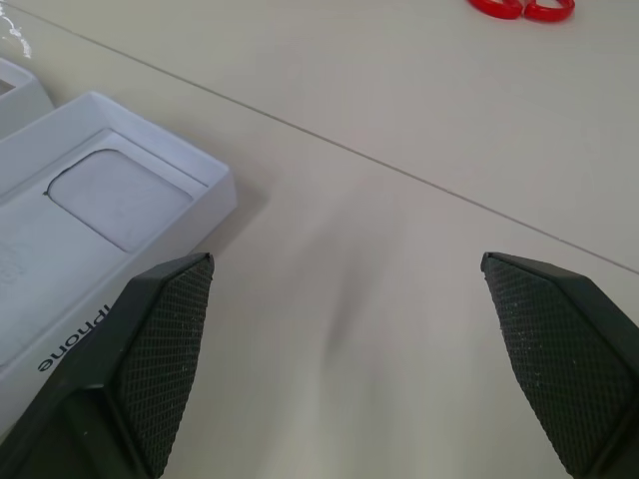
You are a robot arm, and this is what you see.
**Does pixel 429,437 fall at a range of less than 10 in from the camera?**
Yes

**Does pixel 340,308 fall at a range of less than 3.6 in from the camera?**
No

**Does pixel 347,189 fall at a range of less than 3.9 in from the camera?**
No

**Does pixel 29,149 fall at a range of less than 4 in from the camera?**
No

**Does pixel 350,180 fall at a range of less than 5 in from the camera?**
No

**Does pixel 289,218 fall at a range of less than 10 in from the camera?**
Yes

